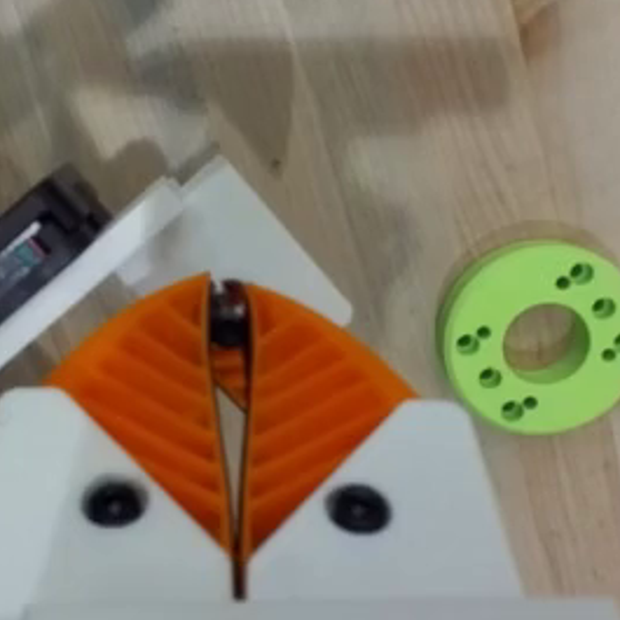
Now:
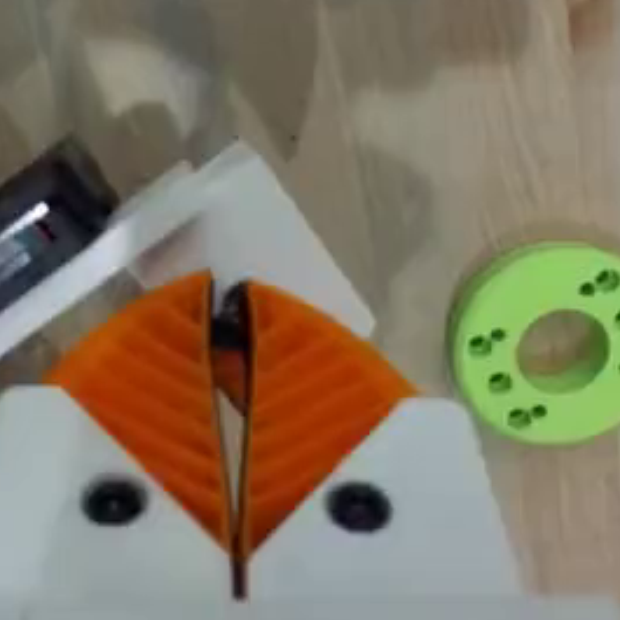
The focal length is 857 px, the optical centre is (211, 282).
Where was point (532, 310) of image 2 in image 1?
[514, 306]
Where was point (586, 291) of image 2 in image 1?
[562, 284]
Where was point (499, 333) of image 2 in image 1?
[485, 330]
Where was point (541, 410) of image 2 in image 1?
[532, 401]
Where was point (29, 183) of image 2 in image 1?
[23, 205]
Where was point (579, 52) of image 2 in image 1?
[532, 64]
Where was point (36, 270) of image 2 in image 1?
[34, 279]
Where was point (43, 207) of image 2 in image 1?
[37, 224]
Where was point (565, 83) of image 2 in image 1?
[522, 93]
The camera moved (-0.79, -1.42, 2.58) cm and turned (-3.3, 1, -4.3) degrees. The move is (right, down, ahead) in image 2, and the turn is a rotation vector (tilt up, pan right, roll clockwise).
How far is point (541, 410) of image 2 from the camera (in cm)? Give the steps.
In image 1: (532, 401)
Lens distortion: small
Corrected for the turn = (532, 401) rotated by (3.3, -1, 4.3) degrees = (505, 373)
Disparity in y = 373 - 410 = -37 px
Pixels from centre = 373 - 282 = 91 px
Depth = (focal length * move down - pixels from centre * move ahead) / disparity = (857 * (-1.42) - 91 * 2.58) / (-37) = (-1216.94 - 234.78) / (-37) = -1451.72 / (-37) = 39.2 cm
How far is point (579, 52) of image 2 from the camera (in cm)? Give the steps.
In image 1: (532, 64)
Lens distortion: small
Corrected for the turn = (532, 64) rotated by (3.3, -1, 4.3) degrees = (537, 37)
Disparity in x = 537 - 579 = -42 px
Pixels from centre = 537 - 211 = 326 px
Depth = (focal length * move right - pixels from centre * move ahead) / disparity = (857 * (-0.79) - 326 * 2.58) / (-42) = (-677.03 - 841.08) / (-42) = -1518.11 / (-42) = 36.1 cm
